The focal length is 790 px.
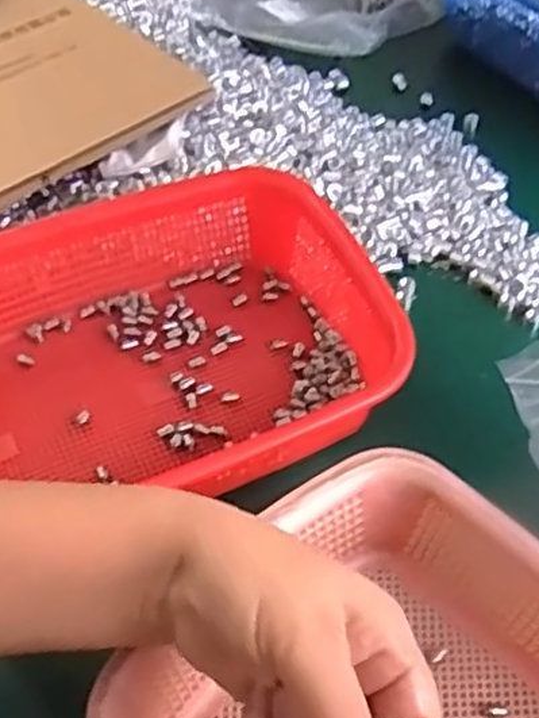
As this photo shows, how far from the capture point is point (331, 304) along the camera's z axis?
583 millimetres

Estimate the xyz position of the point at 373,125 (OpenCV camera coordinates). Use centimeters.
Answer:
(9.2, -19.7, 71.1)

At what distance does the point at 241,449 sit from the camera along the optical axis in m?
0.423

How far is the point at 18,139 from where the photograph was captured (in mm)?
633

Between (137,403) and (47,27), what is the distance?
15.04 inches

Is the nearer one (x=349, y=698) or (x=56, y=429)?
(x=349, y=698)

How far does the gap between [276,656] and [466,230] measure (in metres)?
0.439

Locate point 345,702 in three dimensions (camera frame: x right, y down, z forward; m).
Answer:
(0.026, 0.118, 0.255)

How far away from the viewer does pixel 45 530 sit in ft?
1.010

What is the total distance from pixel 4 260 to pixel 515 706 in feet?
1.352

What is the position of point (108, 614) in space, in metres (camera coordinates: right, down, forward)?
(-0.063, 0.102, 0.304)

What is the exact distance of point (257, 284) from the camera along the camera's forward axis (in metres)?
0.585

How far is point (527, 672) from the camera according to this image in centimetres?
39.7

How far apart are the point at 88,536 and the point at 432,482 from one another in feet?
0.590

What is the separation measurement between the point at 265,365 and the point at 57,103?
0.957 feet

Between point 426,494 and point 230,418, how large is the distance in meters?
0.155

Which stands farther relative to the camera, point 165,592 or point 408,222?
point 408,222

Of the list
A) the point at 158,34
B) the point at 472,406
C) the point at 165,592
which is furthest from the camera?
the point at 158,34

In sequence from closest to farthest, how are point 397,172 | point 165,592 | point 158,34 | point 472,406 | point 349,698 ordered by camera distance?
point 349,698 < point 165,592 < point 472,406 < point 397,172 < point 158,34

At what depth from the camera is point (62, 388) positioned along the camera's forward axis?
529 millimetres

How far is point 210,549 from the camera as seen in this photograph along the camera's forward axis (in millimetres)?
289

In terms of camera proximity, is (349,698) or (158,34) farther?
(158,34)

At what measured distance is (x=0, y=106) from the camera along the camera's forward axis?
663mm
